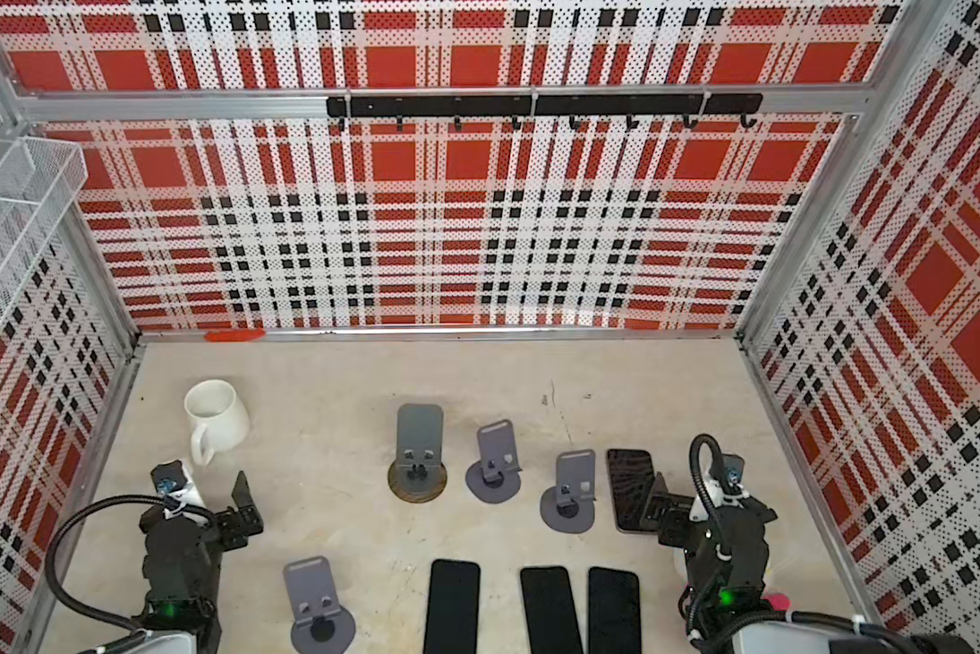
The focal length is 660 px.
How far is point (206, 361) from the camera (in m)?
1.208
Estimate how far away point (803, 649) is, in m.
0.559
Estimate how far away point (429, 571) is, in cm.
93.0
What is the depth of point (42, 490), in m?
1.002
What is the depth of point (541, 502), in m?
1.006
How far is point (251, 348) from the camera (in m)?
1.236
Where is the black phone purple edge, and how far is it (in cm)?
(554, 631), 87.5 cm
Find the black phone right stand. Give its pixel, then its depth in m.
(614, 613), 0.889 m
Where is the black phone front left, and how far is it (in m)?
(450, 631), 0.876 m
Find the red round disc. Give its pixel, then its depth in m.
(222, 336), 1.298 m
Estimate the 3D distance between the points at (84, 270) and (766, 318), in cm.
120.7
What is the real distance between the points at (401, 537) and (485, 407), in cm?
28.3
